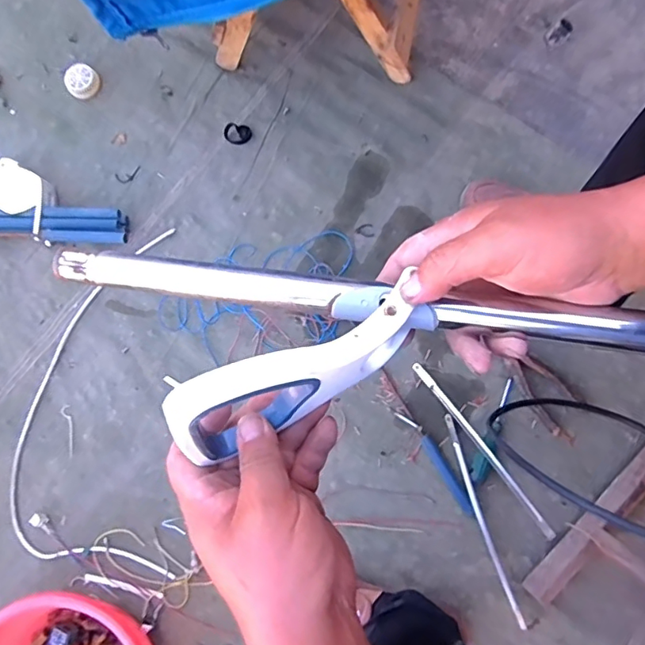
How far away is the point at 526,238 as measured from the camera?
0.252 meters

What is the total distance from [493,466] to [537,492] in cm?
6.6

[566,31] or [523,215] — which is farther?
[566,31]

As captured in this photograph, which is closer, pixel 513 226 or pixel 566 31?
pixel 513 226

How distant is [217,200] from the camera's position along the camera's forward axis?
2.629ft

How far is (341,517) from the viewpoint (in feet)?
2.354

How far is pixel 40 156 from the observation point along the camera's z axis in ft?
2.680

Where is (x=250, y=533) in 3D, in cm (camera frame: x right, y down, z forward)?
(-3.6, 10.6, 26.2)

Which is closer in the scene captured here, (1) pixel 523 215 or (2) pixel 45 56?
(1) pixel 523 215

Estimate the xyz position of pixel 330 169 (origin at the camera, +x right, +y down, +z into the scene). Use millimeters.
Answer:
(13, -232, 798)

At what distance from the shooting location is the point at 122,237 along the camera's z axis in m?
0.753

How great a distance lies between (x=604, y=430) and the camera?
2.330 ft

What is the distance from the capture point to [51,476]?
0.748 metres

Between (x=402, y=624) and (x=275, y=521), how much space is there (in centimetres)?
42.7

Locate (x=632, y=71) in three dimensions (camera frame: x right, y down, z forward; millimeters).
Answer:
(458, -371, 775)

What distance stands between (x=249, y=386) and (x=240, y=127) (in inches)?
25.57

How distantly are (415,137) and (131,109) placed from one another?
45.0 centimetres

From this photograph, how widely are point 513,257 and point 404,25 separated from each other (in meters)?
0.593

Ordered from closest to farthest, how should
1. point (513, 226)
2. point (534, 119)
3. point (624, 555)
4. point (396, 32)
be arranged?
point (513, 226) → point (624, 555) → point (396, 32) → point (534, 119)

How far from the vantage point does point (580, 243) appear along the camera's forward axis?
25.1cm

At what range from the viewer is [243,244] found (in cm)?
78.6

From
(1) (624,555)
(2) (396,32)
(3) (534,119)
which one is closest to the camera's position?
(1) (624,555)

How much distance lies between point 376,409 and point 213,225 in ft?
1.203
